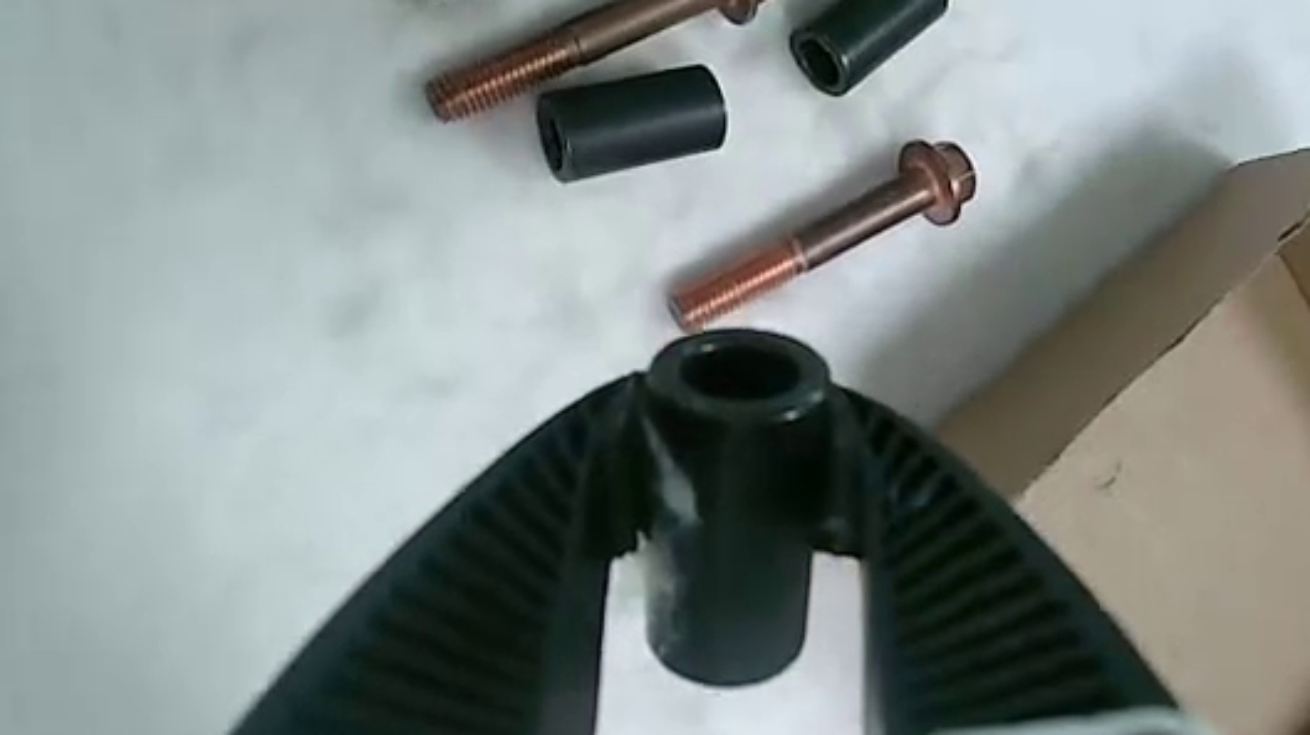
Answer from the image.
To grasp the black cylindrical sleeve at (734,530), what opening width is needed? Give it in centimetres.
approx. 1.9 cm
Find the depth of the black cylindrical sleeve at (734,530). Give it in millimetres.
approx. 120 mm
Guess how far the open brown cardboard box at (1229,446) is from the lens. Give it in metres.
approx. 0.295 m
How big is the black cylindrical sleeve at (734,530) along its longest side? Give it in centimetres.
approx. 4.1 cm
